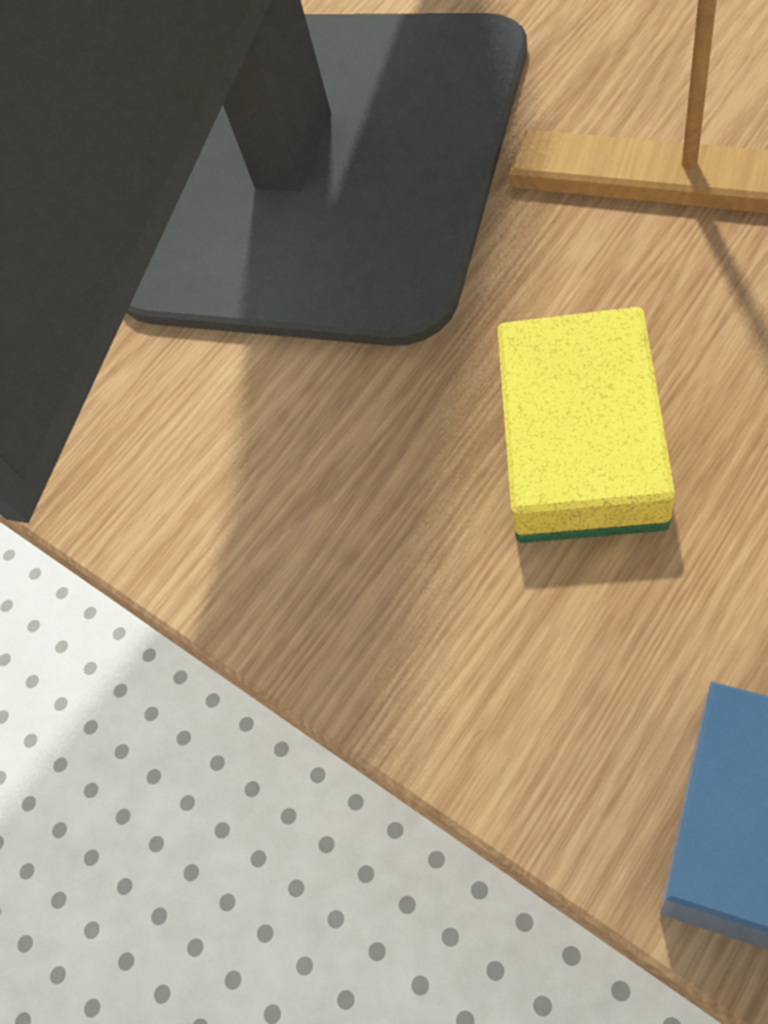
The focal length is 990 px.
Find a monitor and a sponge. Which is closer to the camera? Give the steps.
Monitor: at (240, 240), depth ≈ 47.5 cm
Sponge: at (583, 427), depth ≈ 37.0 cm
Depths: 37.0 < 47.5
Closer: sponge
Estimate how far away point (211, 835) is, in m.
1.038
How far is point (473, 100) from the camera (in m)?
0.494
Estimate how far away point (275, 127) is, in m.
0.452
